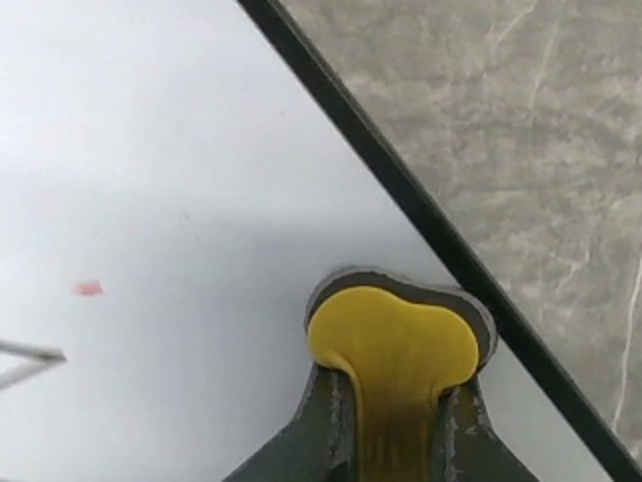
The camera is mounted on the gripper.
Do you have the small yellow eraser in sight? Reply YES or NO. YES.
